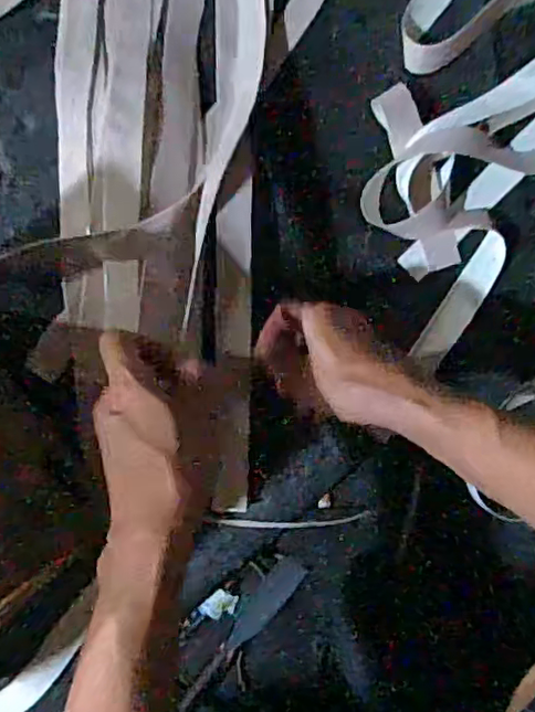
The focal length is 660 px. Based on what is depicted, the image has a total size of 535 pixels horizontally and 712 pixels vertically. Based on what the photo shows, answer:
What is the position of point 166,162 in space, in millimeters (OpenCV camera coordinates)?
(-76, -146, 520)

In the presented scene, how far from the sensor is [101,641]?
0.312 meters

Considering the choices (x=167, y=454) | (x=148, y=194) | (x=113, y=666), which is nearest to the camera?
(x=113, y=666)

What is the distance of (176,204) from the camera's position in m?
0.511

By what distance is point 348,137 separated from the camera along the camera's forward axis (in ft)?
1.781

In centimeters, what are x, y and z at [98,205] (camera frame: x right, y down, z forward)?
(-12.6, -11.2, 51.5)

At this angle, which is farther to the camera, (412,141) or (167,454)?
(412,141)

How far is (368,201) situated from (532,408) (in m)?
0.214

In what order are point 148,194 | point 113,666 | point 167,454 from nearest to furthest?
1. point 113,666
2. point 167,454
3. point 148,194

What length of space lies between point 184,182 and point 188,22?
0.145 meters

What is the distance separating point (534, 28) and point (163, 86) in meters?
0.301

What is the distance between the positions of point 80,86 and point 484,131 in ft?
1.057

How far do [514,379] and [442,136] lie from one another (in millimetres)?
203

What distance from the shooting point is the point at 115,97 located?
53.0 cm

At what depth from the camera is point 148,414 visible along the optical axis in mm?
356

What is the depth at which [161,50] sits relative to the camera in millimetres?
551

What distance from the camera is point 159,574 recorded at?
321 mm

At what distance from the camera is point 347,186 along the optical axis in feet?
1.794

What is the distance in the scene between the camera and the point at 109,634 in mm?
311

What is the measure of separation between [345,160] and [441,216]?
0.297ft

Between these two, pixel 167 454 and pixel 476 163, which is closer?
pixel 167 454

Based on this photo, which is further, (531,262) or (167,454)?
(531,262)

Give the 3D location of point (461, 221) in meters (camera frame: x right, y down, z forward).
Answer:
(0.160, -0.109, 0.544)
